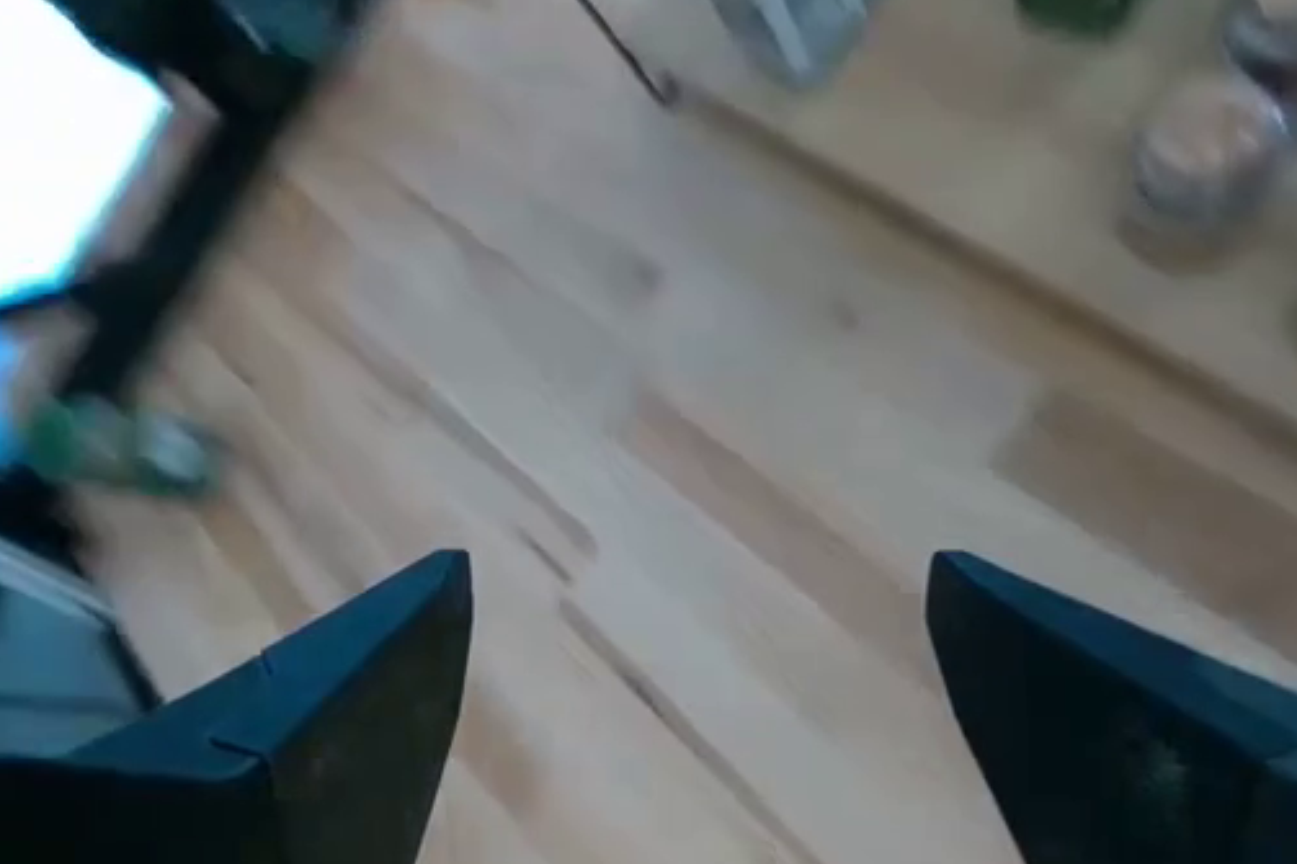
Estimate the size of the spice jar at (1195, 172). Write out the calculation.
Real size ≈ 6.0 cm
Edge pixels: (1134, 249), (1261, 90)
Size in pixels = √((1261 - 1134)² + (249 - 90)²) = 203 px
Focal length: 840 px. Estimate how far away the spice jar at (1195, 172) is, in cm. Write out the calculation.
Distance = focal length × real size / size in pixels = 840 × 6.0 / 203 = 24.8 cm
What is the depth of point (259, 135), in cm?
59.9
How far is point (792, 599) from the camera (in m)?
0.365
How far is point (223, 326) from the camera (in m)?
0.593
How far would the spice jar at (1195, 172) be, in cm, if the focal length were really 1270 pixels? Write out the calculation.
Distance = focal length × real size / size in pixels = 1270 × 6.0 / 203 = 37.5 cm
